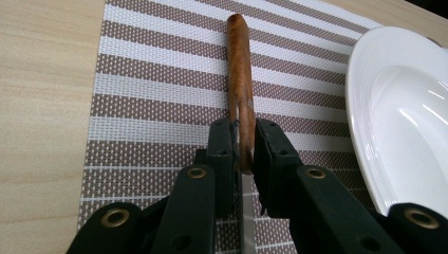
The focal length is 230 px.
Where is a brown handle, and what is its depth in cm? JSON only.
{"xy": [241, 113], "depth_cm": 10.2}
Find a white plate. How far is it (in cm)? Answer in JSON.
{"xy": [397, 76], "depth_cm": 17.8}
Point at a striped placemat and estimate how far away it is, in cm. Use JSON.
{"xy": [159, 101], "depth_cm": 11.8}
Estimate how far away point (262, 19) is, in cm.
17.5
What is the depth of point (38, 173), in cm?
8.8
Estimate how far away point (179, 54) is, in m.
0.133
